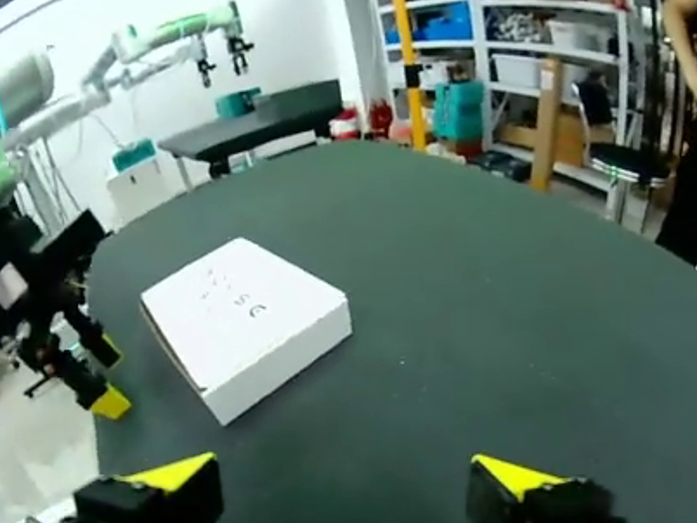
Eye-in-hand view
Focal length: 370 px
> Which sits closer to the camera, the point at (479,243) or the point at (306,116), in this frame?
the point at (479,243)
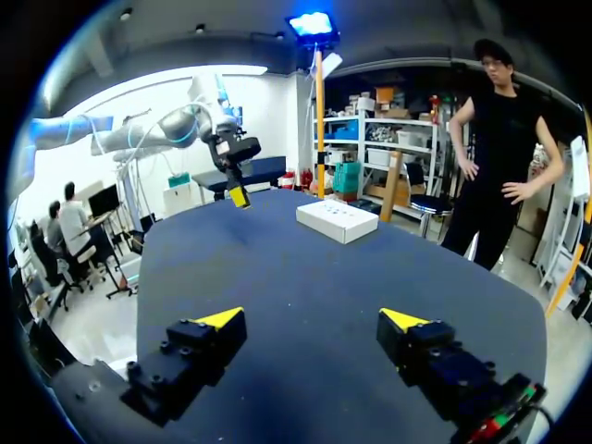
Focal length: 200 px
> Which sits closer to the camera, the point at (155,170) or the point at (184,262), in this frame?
the point at (184,262)
